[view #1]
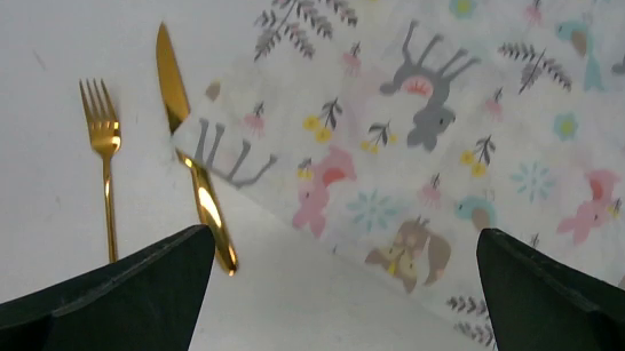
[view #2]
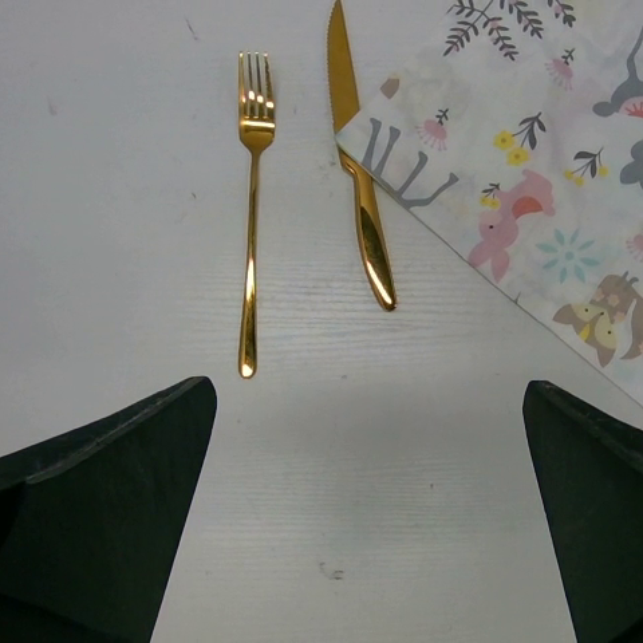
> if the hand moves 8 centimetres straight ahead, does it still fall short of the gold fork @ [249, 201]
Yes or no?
yes
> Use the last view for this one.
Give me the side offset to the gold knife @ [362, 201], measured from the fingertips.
left by 1.3 centimetres
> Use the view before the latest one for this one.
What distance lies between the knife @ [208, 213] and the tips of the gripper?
24.9 centimetres
